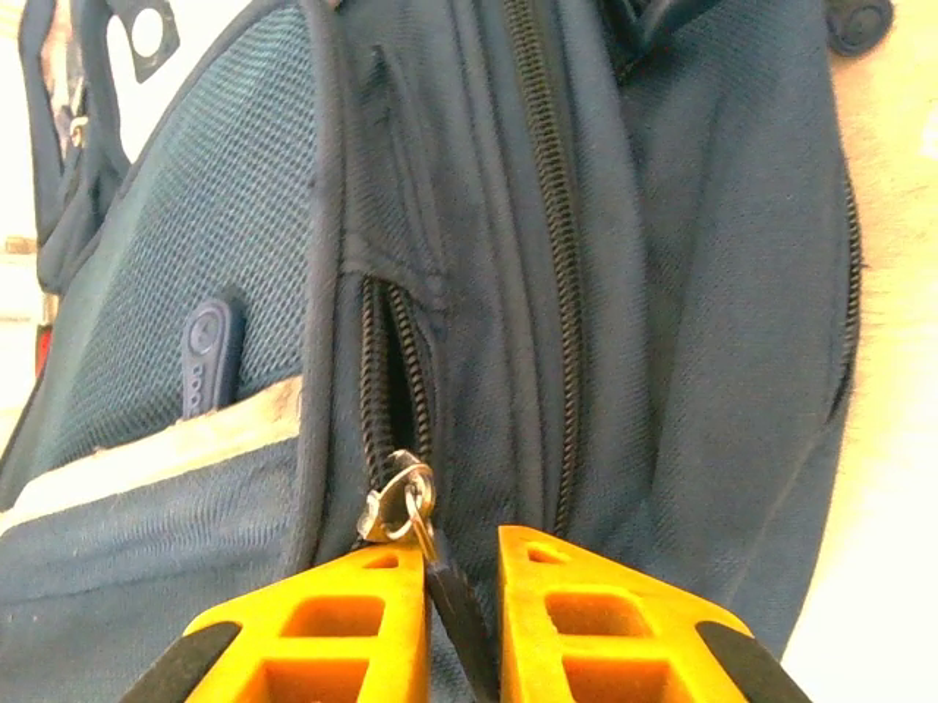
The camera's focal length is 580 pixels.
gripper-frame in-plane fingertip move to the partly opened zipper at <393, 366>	Left 0.5 inches; up 1.1 inches.
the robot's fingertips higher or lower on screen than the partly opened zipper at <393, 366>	Lower.
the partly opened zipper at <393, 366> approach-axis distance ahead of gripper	0.4 inches.
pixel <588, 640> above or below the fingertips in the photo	Below.
